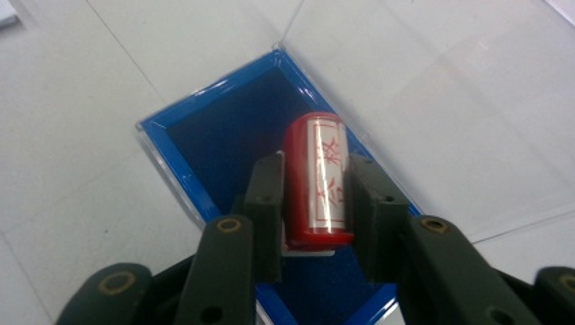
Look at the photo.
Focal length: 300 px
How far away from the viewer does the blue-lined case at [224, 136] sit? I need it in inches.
Around 5.6 inches.
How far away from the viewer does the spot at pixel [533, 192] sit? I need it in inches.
Around 6.8 inches.
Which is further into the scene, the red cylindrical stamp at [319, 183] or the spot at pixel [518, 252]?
The spot at pixel [518, 252].
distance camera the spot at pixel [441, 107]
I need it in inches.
Around 7.2 inches.
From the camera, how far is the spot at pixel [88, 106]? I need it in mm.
Around 153 millimetres.
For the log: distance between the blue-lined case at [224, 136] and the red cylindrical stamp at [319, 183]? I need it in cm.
Around 6.7 centimetres.
